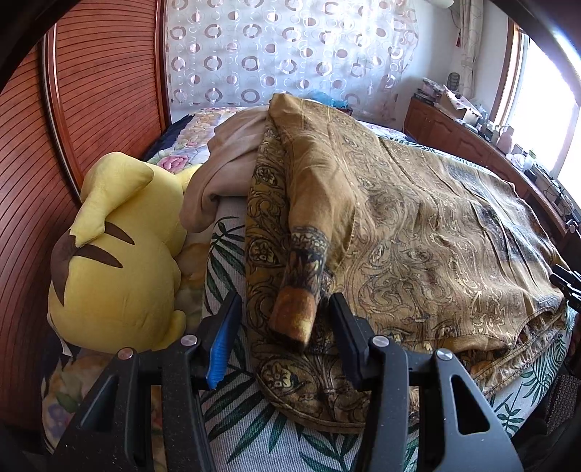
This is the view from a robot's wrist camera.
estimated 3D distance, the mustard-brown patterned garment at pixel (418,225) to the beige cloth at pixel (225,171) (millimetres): 166
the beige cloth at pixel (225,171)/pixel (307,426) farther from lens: beige cloth at pixel (225,171)
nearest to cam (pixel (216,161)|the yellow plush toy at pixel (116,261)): pixel (216,161)
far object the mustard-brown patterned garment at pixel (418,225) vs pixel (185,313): pixel (185,313)
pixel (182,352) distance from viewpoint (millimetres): 67
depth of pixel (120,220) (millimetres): 264
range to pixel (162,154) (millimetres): 587
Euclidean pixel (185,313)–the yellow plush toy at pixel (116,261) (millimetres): 146
